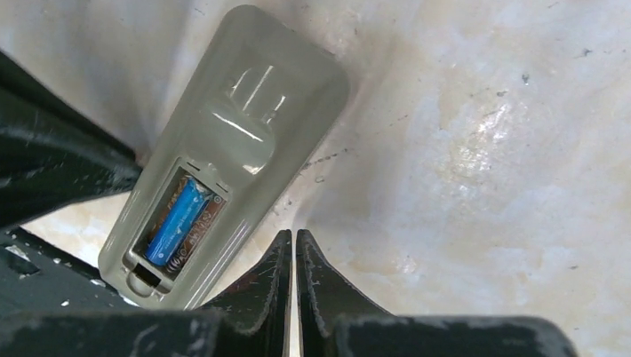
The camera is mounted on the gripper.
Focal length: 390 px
Q1. Estimate, in the real 3D scene, the distance from the spot at x=50, y=19 to the spot at x=537, y=179. (Unit: cm)
A1. 19.7 centimetres.

Q2. Please report the distance between the lens and the spot at x=277, y=226. (Unit: cm)
A2. 16.0 centimetres.

Q3. Determine the additional camera distance of the spot at x=50, y=19 over the spot at x=222, y=44. (Unit: cm)
A3. 2.6 centimetres.

Q4. How far does the spot at x=587, y=78 sit from the spot at x=277, y=226 in cm?
A4. 12.0 centimetres.

Q5. From where the camera sits, does the spot at x=95, y=19 lie nearer than the spot at x=587, y=78? (Y/N)
A5. N.

